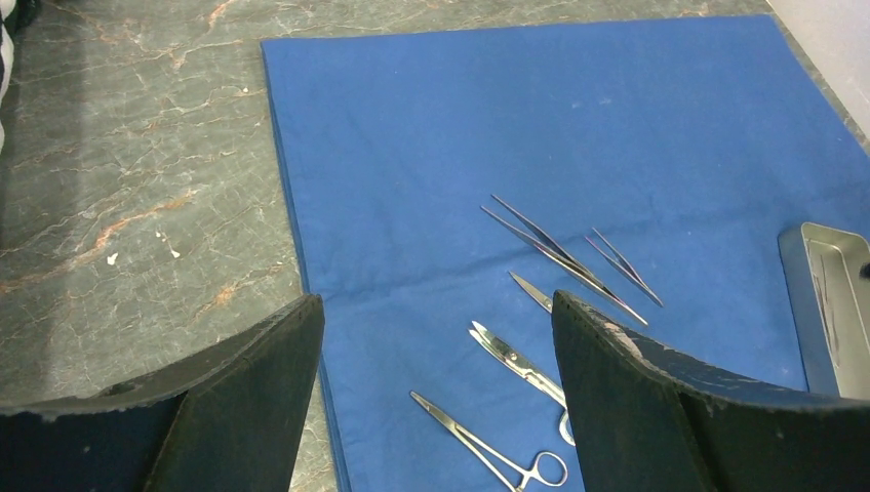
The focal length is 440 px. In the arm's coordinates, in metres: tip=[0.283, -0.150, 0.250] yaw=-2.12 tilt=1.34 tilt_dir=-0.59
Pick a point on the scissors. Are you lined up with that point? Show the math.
Scissors: pixel (466, 438)
Where the gripper would land, going straight down: (387, 395)
Error right in the image ≈ 0.064 m
Error up in the image ≈ -0.031 m
Image right, in the arm's axes = (cos(yaw), sin(yaw)) = (cos(-2.12), sin(-2.12)) = (-0.522, -0.853)
Image up, in the arm's axes = (-sin(yaw), cos(yaw)) = (0.853, -0.522)
Move = error right * image right + error up * image up = 0.064 * (-0.522, -0.853) + (-0.031) * (0.853, -0.522) = (-0.060, -0.038) m
Goal = tip + move = (0.283, -0.150) + (-0.060, -0.038) = (0.223, -0.188) m
Distance to move = sqrt((-0.060)^2 + (-0.038)^2) = 0.071 m
Lined up (within 0.02 m)? 0.071 >= 0.02, so no
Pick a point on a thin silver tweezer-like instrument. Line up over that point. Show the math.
Thin silver tweezer-like instrument: pixel (548, 246)
Where the gripper would land, going straight down: (387, 395)
Error right in the image ≈ 0.149 m
Error up in the image ≈ 0.143 m
Image right, in the arm's axes = (cos(yaw), sin(yaw)) = (cos(-2.12), sin(-2.12)) = (-0.522, -0.853)
Image up, in the arm's axes = (-sin(yaw), cos(yaw)) = (0.853, -0.522)
Move = error right * image right + error up * image up = 0.149 * (-0.522, -0.853) + 0.143 * (0.853, -0.522) = (0.044, -0.202) m
Goal = tip + move = (0.283, -0.150) + (0.044, -0.202) = (0.327, -0.352) m
Distance to move = sqrt(0.044^2 + (-0.202)^2) = 0.207 m
Lined up already (within 0.02 m)? 0.207 >= 0.02, so no
